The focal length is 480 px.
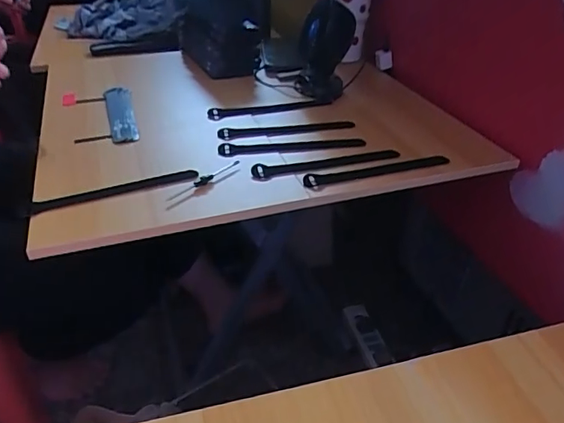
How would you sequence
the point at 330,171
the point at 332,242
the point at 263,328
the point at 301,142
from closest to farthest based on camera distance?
the point at 330,171
the point at 301,142
the point at 263,328
the point at 332,242

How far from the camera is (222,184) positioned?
0.58 meters

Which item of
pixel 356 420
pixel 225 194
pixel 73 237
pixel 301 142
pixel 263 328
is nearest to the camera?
pixel 356 420

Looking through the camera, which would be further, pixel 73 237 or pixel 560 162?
pixel 560 162

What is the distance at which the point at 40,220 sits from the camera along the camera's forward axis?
1.699ft

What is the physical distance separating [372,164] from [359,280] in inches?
24.07

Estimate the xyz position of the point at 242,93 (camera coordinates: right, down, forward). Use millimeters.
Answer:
(-83, -250, 1028)

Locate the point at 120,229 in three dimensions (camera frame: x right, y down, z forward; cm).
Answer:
(-16.4, 1.9, 49.1)

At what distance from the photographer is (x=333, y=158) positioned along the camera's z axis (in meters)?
0.66

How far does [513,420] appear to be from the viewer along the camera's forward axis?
37.5 cm

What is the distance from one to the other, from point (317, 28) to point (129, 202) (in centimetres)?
57.1

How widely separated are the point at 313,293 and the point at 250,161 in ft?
2.24

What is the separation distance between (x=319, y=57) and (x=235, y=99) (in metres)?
0.22

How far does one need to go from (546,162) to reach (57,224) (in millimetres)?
656

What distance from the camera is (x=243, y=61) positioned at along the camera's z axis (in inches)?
39.91

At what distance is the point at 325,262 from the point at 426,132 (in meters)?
0.49

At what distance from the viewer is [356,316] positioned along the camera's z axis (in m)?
1.11

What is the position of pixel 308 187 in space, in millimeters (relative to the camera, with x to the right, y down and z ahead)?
(32, -30, 591)

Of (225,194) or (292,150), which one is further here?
(292,150)

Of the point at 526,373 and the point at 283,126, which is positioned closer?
the point at 526,373

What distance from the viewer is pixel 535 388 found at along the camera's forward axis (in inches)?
16.28

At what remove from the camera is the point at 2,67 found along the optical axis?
1.910ft

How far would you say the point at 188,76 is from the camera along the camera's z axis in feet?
3.36
